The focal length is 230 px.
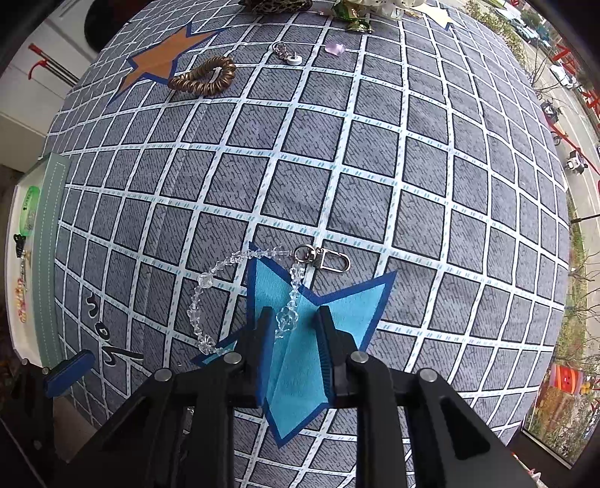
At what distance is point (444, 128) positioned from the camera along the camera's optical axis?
0.128 m

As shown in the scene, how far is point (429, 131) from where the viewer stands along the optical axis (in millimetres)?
129

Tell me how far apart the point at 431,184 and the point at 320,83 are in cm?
11.0

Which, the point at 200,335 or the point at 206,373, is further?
the point at 200,335

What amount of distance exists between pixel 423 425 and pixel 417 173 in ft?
0.458

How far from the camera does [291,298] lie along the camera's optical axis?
13.0 cm

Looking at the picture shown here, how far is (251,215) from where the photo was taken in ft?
0.445

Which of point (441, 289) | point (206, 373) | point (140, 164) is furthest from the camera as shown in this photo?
point (140, 164)

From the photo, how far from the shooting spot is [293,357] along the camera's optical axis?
0.129 m

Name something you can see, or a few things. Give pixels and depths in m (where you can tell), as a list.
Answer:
- checked tabletop [338,169]: 0.134 m
- clear bead chain [240,297]

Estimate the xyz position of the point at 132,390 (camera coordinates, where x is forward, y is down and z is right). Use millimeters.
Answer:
(136, 115, -138)

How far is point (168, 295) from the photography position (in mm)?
138

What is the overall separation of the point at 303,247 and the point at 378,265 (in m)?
0.045

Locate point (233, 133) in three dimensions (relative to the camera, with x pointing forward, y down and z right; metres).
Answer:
(0.141, -0.085, -0.042)

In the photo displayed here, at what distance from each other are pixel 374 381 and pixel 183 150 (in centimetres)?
17.8

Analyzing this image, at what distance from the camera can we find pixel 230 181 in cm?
13.8

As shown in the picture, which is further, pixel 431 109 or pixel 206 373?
pixel 431 109

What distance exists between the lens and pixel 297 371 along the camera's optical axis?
128mm
